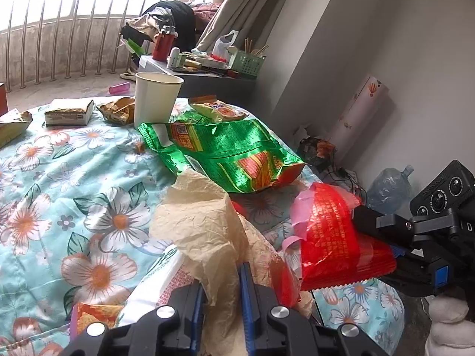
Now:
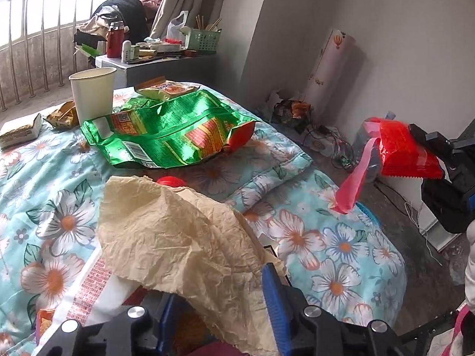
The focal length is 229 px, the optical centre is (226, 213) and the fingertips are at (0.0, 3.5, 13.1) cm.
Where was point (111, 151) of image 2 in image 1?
[176, 162]
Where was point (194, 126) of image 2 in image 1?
[247, 155]
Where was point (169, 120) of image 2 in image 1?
[223, 143]
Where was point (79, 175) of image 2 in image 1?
[134, 176]
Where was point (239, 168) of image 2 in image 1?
[282, 204]
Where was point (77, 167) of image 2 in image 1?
[132, 167]
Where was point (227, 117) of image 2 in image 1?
[275, 152]
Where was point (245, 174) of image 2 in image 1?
[287, 210]
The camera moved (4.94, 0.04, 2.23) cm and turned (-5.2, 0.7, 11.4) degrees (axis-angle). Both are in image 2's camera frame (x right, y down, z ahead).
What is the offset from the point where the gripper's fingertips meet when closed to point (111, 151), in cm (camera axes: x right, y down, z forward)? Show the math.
In image 1: (176, 162)
Lens distortion: too large to triangulate
Depth ≈ 21.4 cm
Right of the camera ≈ -12.1 cm
Down from the camera ≈ -6.6 cm
From the fingertips = (right, down, depth) − fingertips = (-12.1, -6.6, 21.4) − (0.0, 3.5, 13.1) = (-12.1, -10.1, 8.3) cm
Between the fingers? no
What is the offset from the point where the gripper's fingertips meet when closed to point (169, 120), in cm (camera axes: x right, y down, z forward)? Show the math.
In image 1: (223, 143)
Lens distortion: too large to triangulate
Depth ≈ 30.5 cm
Right of the camera ≈ -8.2 cm
Down from the camera ≈ -13.4 cm
From the fingertips = (right, down, depth) − fingertips = (-8.2, -13.4, 30.5) − (0.0, 3.5, 13.1) = (-8.2, -16.9, 17.4) cm
Between the fingers? no
